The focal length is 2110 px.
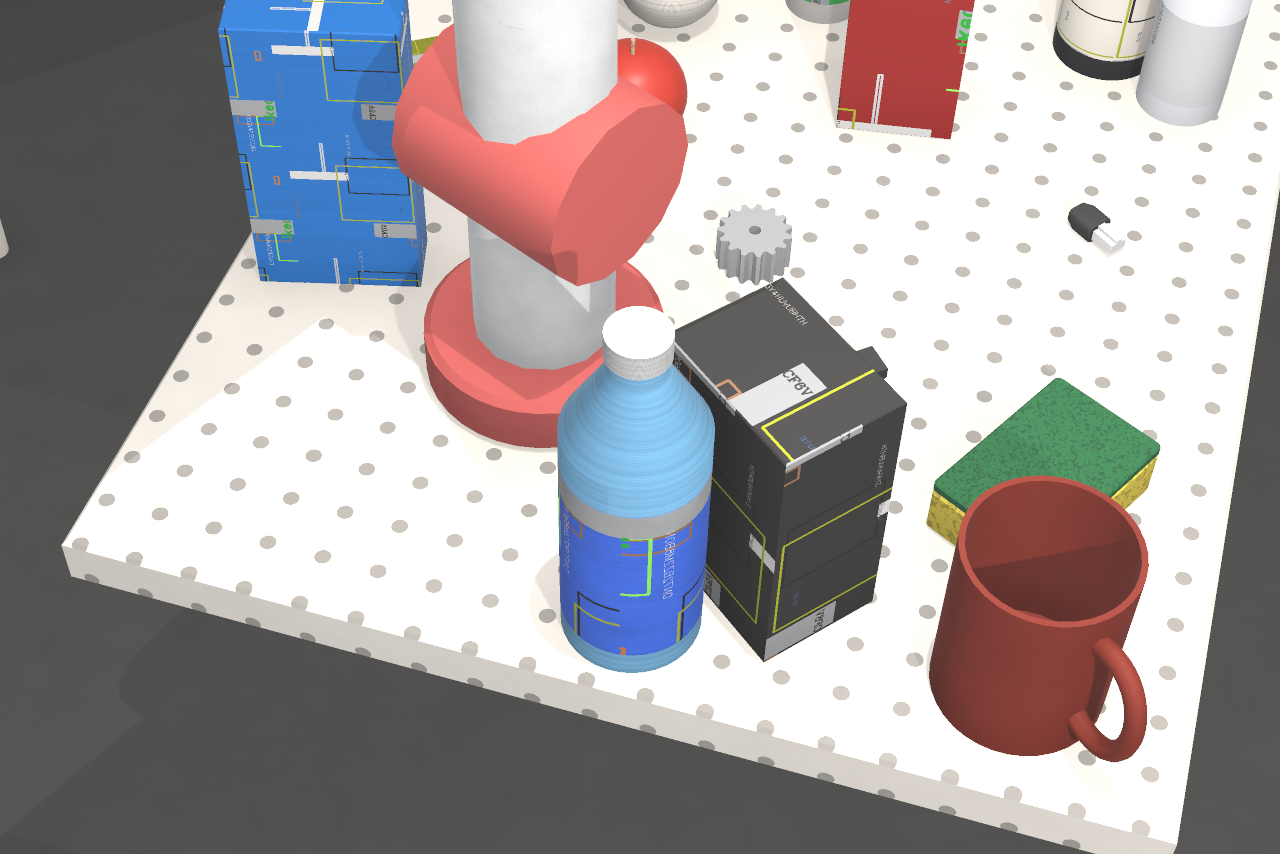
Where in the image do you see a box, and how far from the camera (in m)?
[324, 138], 1.082 m

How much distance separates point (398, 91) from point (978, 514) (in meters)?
0.360

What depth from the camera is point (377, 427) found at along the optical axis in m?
1.099

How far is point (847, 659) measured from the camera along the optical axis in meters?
1.011

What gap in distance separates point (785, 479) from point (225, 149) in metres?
1.578

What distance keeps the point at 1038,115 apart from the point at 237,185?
125.2 cm

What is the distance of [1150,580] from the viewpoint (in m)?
1.044

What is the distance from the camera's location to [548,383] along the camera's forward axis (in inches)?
42.29

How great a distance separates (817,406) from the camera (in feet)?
3.005

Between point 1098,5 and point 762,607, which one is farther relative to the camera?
point 1098,5

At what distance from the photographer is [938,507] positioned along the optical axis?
104.5cm

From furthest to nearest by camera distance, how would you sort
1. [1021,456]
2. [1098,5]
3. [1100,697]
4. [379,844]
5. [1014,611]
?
1. [379,844]
2. [1098,5]
3. [1021,456]
4. [1100,697]
5. [1014,611]

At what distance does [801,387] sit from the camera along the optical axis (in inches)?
36.33

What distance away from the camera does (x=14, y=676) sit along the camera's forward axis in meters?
1.898

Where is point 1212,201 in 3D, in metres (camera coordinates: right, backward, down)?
(0.331, -1.221, -0.130)

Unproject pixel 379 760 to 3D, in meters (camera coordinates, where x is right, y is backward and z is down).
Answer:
(-0.228, -1.849, 0.292)

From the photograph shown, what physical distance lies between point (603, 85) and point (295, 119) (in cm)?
19.6

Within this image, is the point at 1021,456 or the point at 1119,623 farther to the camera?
the point at 1021,456

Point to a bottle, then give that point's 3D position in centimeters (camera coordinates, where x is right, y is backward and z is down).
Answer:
(634,500), at (-0.2, -90.2, 3.1)
